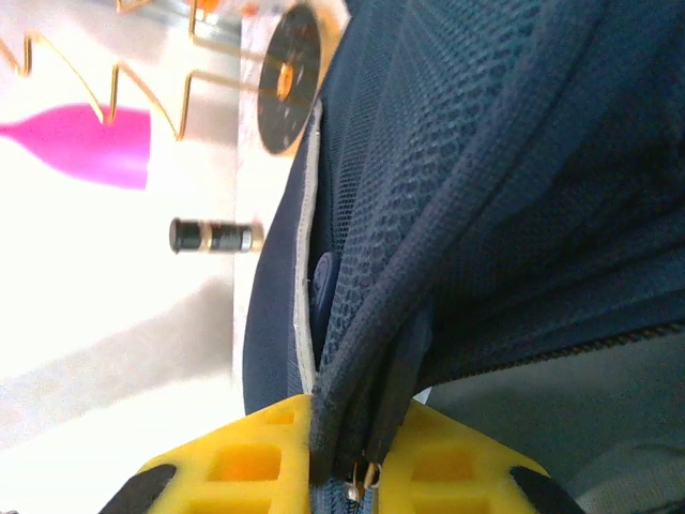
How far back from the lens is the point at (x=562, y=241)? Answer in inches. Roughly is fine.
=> 3 inches
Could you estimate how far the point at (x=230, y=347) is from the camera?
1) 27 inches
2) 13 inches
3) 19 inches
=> 1) 27 inches
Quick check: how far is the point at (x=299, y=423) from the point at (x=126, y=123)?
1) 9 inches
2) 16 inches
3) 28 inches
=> 2) 16 inches
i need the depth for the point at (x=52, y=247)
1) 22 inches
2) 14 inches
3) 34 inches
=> 1) 22 inches
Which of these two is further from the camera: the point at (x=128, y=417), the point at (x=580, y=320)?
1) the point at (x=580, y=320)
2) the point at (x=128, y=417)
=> 2) the point at (x=128, y=417)
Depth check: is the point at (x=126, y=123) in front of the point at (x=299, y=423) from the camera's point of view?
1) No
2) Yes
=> 1) No
